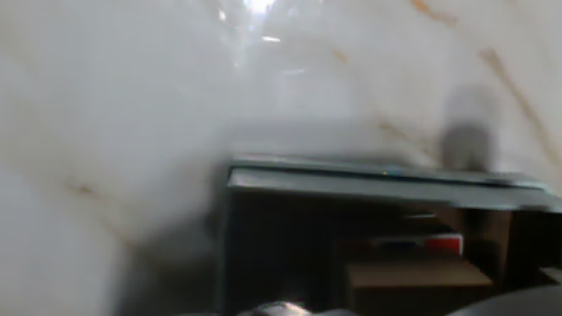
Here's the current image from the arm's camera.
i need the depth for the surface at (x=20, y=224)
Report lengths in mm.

Roughly 316 mm.

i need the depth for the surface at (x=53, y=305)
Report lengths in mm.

Roughly 322 mm.

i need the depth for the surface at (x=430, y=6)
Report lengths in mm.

Roughly 308 mm.

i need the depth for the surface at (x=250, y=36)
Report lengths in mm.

Roughly 307 mm.

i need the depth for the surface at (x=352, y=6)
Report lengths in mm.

Roughly 307 mm.

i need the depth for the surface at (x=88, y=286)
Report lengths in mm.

Roughly 321 mm.

